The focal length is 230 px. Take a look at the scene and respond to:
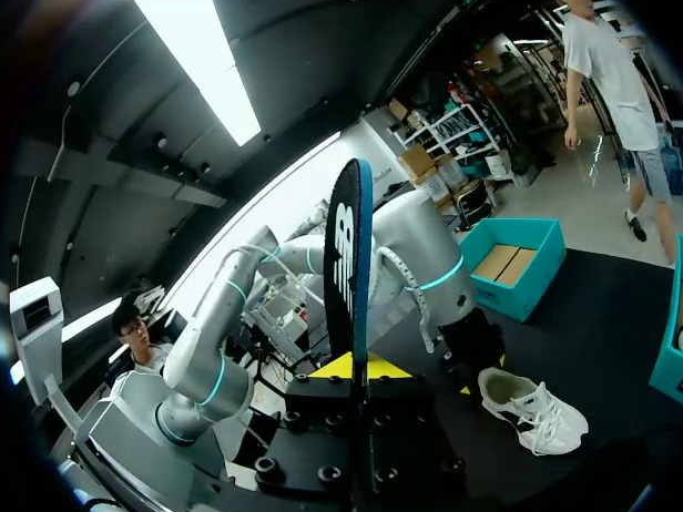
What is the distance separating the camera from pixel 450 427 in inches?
15.66

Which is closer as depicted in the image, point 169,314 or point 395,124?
point 169,314

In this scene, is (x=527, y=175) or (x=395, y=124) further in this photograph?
(x=395, y=124)

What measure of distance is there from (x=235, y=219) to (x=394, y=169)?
3.53m

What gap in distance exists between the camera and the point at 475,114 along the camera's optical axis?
2378 millimetres

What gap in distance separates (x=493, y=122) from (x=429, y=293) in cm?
331.1

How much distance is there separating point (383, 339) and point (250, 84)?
3.34 metres

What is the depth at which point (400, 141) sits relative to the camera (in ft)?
14.98

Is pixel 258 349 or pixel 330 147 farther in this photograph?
pixel 330 147

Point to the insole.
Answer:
[348, 249]

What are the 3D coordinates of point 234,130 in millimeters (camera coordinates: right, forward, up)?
(-1004, 1764, 1160)

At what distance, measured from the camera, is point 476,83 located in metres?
2.05

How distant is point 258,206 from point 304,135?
177.5cm

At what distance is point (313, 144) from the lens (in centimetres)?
451.3

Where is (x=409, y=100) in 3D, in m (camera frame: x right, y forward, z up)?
(1.297, 3.820, 3.190)

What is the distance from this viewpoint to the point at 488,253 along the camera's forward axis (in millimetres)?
825

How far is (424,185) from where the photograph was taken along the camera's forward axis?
265.4 cm

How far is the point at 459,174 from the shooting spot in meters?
2.69
